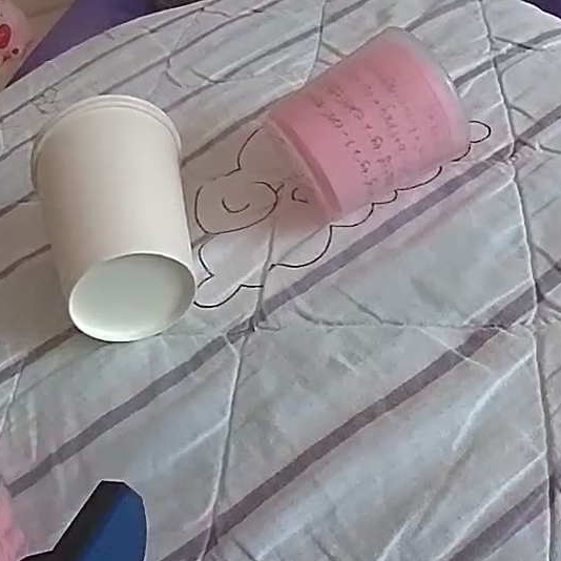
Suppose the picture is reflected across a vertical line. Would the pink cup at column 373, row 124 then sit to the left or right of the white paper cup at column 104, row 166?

Left.

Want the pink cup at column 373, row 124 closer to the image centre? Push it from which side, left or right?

Right.

